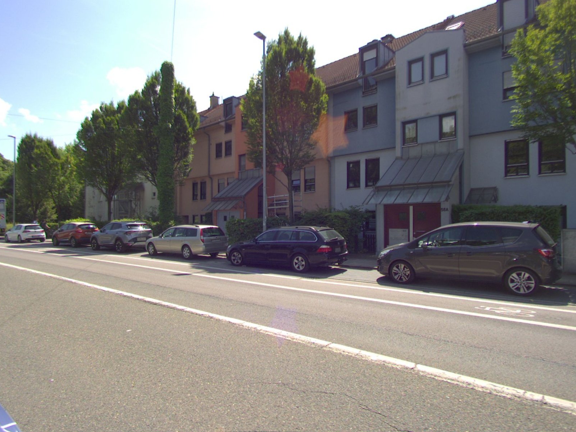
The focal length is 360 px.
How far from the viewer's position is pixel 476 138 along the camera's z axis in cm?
1608

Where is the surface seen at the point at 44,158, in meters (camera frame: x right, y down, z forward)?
(-22.87, -5.25, 32.42)

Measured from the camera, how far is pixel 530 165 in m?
14.8

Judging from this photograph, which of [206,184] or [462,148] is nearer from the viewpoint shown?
[462,148]

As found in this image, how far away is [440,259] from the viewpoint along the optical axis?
9187mm

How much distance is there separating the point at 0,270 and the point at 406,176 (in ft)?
48.9

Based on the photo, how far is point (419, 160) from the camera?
53.5 ft

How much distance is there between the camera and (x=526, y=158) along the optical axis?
49.0 ft

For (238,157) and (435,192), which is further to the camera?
(238,157)

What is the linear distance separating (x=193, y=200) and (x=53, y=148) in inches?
630

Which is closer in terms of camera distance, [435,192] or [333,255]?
[333,255]

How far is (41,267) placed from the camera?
440 inches

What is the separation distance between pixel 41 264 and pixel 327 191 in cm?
1444

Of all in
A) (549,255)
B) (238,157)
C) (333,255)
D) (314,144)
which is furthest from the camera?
(238,157)

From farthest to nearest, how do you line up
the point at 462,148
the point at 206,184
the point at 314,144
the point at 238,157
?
the point at 206,184
the point at 238,157
the point at 314,144
the point at 462,148

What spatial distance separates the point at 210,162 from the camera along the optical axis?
2802 cm

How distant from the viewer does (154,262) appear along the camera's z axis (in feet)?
47.3

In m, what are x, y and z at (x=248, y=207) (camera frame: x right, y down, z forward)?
(-2.45, -0.50, 21.91)

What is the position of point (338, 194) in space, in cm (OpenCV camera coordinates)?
(281, -118, 2057)

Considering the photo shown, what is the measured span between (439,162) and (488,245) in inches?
297

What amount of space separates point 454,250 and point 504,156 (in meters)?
8.64

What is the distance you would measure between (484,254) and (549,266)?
1195 millimetres

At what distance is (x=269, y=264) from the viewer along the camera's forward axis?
41.3ft
